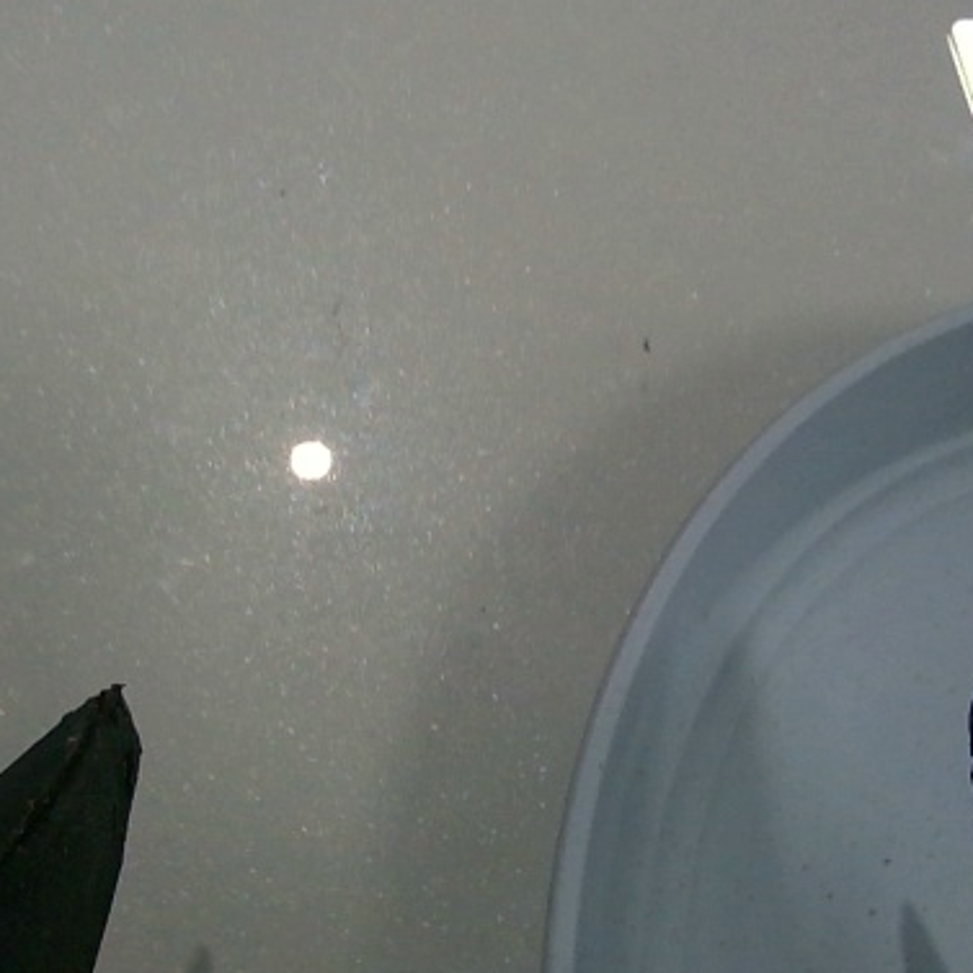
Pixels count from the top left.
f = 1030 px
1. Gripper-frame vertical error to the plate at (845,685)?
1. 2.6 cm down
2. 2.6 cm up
1. 2.6 cm down
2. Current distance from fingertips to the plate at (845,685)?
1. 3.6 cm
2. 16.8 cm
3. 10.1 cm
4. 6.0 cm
4. 6.0 cm
